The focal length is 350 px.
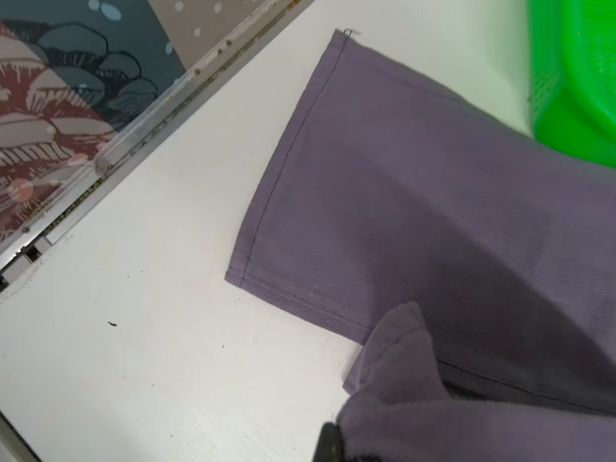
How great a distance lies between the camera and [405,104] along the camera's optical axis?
292 millimetres

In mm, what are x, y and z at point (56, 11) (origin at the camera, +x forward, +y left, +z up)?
(255, 167, 138)

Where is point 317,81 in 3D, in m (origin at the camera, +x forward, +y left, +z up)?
(0.303, -0.010, 0.120)

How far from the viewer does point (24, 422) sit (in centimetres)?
25.2

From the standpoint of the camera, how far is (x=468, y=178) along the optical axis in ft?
0.893

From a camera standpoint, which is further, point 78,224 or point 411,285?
point 78,224

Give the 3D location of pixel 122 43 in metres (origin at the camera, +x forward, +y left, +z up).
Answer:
(0.302, 0.147, 0.141)

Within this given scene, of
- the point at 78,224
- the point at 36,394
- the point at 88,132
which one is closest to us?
the point at 36,394

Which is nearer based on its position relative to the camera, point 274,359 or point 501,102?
point 274,359

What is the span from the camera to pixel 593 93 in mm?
180

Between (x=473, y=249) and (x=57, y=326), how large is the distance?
12.21 inches

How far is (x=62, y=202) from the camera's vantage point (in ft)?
1.127

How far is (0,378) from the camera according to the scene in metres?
0.260

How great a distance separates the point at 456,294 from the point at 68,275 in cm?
28.8

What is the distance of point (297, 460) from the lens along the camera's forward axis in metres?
0.232

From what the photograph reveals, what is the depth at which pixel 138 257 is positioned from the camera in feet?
0.902

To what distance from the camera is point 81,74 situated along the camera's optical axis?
0.294 metres

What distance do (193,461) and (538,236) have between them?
0.294m

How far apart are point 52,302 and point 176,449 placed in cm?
13.4

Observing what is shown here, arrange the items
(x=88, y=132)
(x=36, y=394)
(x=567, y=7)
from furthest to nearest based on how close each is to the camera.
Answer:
(x=88, y=132)
(x=36, y=394)
(x=567, y=7)

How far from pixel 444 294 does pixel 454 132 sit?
12.8 cm

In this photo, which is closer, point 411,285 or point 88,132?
point 411,285

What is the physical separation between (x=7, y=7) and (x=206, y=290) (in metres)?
0.203
